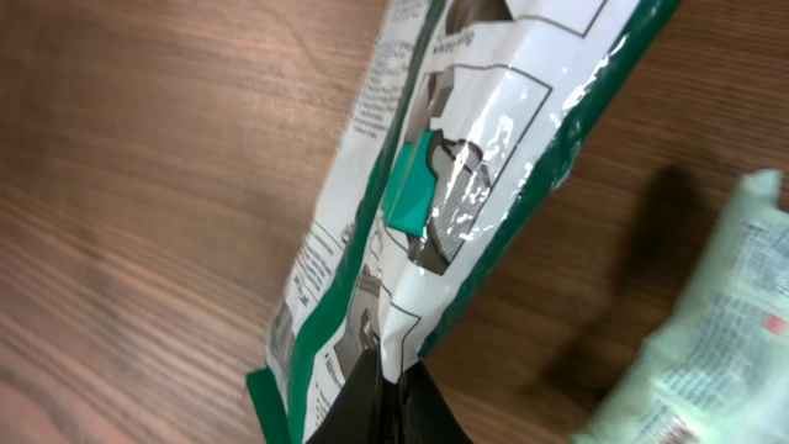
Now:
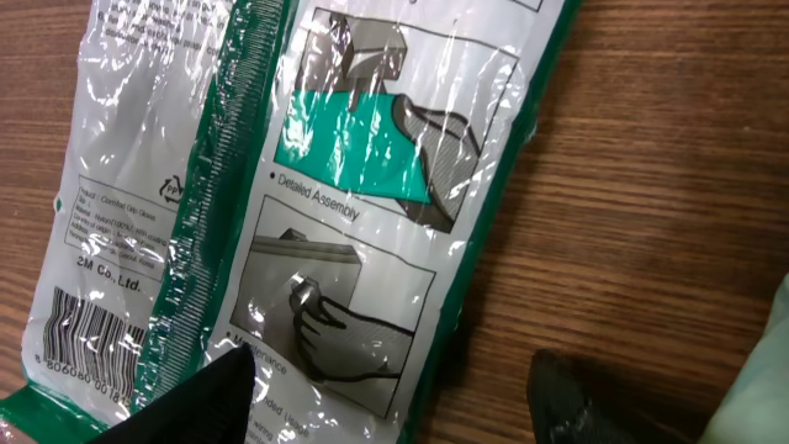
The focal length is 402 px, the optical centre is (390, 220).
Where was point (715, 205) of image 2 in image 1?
[624, 303]
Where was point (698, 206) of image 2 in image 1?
[616, 302]
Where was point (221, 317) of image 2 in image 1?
[348, 313]
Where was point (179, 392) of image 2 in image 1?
on the gripper
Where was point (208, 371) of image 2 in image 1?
on the gripper
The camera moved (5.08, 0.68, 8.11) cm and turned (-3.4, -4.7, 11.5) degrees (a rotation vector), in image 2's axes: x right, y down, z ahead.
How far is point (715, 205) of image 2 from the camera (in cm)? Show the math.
Match in image 1: (624, 303)
Lens distortion: small
With the camera's turn undone = (624, 303) rotated by (3.4, 4.7, -11.5) degrees = (679, 229)
Shift in x = 679 - 715 = -36 px
Pixels from centre = 679 - 390 = 289 px
Depth = (focal length * move right - pixels from centre * move ahead) / shift = (402 * 5.08 - 289 * 8.11) / (-36) = (2042.16 - 2343.79) / (-36) = -301.63 / (-36) = 8.4 cm
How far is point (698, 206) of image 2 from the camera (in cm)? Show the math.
Match in image 1: (616, 302)
Lens distortion: small
With the camera's turn undone = (616, 302) rotated by (3.4, 4.7, -11.5) degrees = (670, 229)
Shift in x = 670 - 698 = -28 px
Pixels from centre = 670 - 390 = 280 px
Depth = (focal length * move right - pixels from centre * move ahead) / shift = (402 * 5.08 - 280 * 8.11) / (-28) = (2042.16 - 2270.8) / (-28) = -228.64 / (-28) = 8.2 cm
